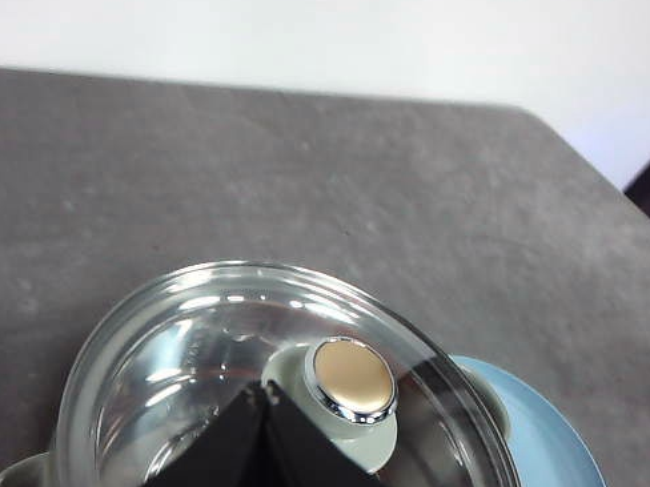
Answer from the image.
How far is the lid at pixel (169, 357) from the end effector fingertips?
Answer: about 22.4cm
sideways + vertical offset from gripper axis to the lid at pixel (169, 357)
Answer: left 5.3cm, down 9.3cm
